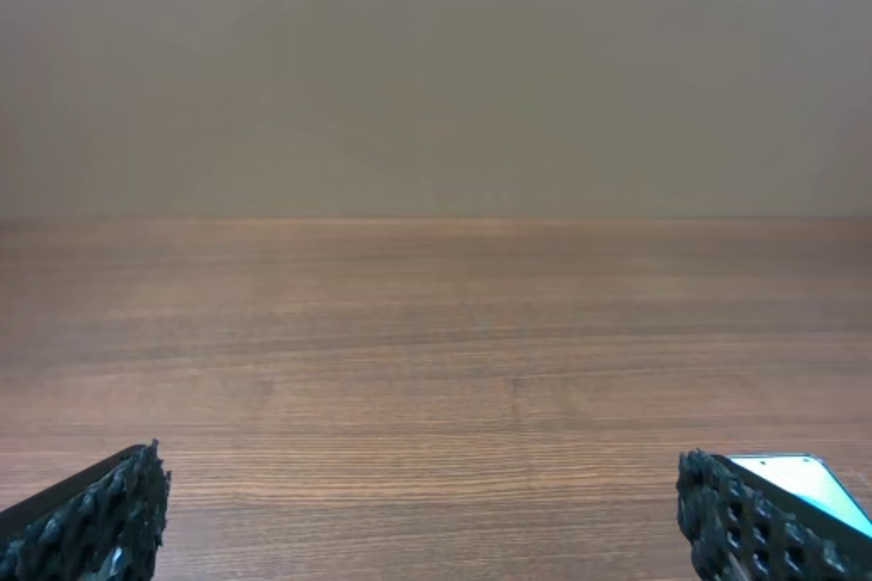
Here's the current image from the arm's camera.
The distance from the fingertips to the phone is 305 mm.
